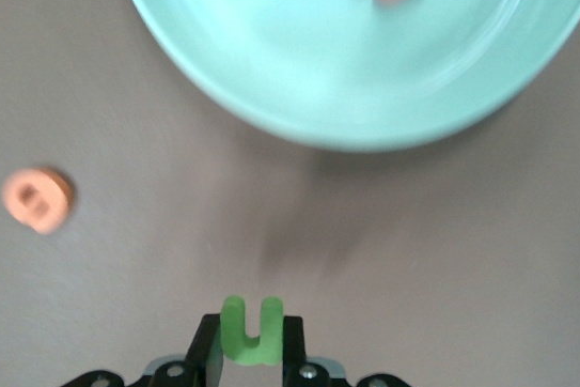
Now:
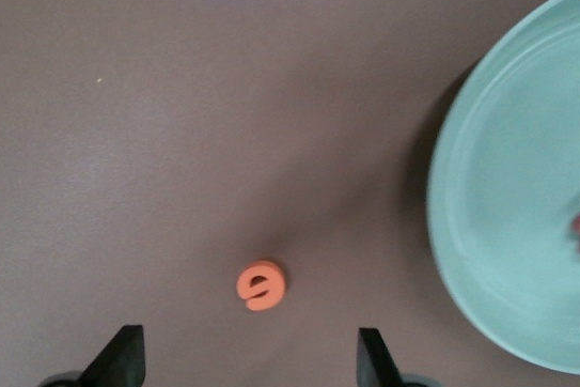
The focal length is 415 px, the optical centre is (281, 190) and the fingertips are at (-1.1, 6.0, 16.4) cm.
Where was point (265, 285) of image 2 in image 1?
[39, 198]
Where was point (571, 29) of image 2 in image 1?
out of view
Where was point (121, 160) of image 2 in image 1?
out of view
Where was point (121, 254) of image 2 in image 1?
out of view
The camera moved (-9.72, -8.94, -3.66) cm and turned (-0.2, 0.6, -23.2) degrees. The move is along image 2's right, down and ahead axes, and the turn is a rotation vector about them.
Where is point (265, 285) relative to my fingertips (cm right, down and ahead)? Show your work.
Match in image 1: (39, 198)
Lens distortion: small
Corrected for the turn = (39, 198) rotated by (0.2, -0.6, 23.2) degrees = (50, 99)
Disparity in x = 50 - 265 = -215 px
Pixels from centre = 50 - 281 = -231 px
Depth = (focal length · move right - pixels from centre · move ahead) / disparity = (415 · (-9.72) - (-231) · (-3.66)) / (-215) = (-4033.8 - 845.46) / (-215) = -4879.26 / (-215) = 22.7 cm
Right of the camera = (x - centre x) · depth / focal length = (265 - 281) · 22.7 / 415 = -0.9 cm
Down from the camera = (y - centre y) · depth / focal length = (285 - 190) · 22.7 / 415 = 5.2 cm
From the fingertips = (right, down, depth) - fingertips = (-0.9, 5.2, 22.7) - (-1.1, 6.0, 16.4) = (0.2, -0.8, 6.3) cm
Between the fingers? no
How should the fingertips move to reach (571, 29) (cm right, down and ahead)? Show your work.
Match in image 1: out of view, so can't triangulate
Depth ≈ 19.3 cm
Right of the camera ≈ 13.7 cm
Down from the camera ≈ -7.6 cm
From the fingertips = (right, down, depth) - fingertips = (13.7, -7.6, 19.3) - (-1.1, 6.0, 16.4) = (14.8, -13.6, 2.9) cm
Between the fingers? no
